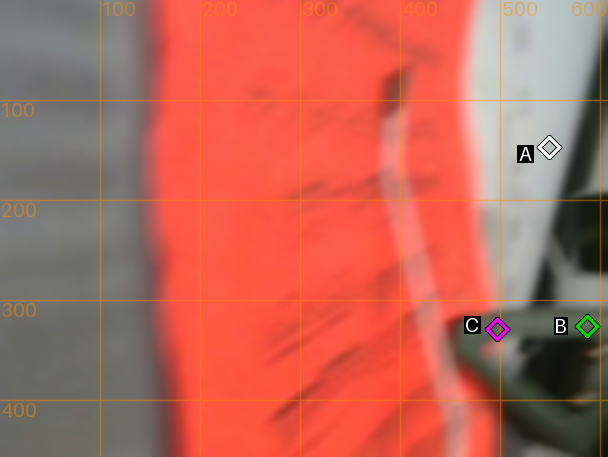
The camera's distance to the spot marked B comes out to 24.3 cm.
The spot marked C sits 24.2 cm from the camera.
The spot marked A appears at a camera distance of 81.5 cm.
